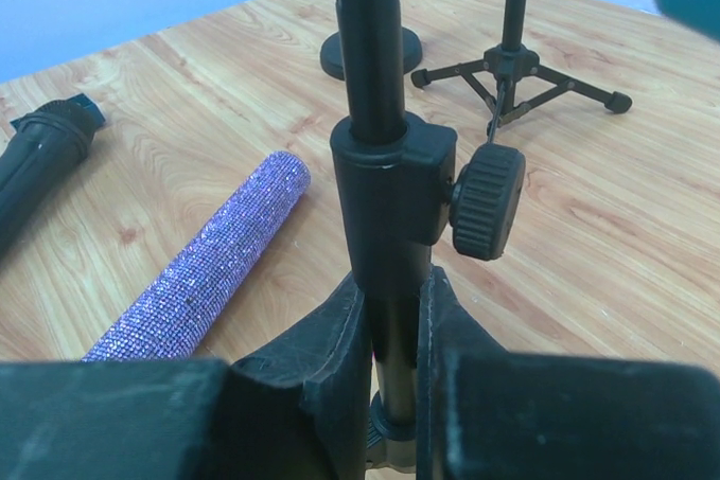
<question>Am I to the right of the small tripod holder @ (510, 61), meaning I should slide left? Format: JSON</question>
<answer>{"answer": false}</answer>
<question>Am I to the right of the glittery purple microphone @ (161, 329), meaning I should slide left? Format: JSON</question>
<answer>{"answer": true}</answer>
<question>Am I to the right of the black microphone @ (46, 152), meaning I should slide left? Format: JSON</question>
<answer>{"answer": true}</answer>
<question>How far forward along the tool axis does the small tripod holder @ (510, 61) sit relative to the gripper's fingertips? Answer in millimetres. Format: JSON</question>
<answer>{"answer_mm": 226}</answer>
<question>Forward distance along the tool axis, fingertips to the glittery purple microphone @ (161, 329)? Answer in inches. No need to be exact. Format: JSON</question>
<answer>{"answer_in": 1}</answer>
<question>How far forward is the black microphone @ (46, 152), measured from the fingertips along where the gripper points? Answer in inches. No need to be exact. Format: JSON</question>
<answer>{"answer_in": 7}</answer>
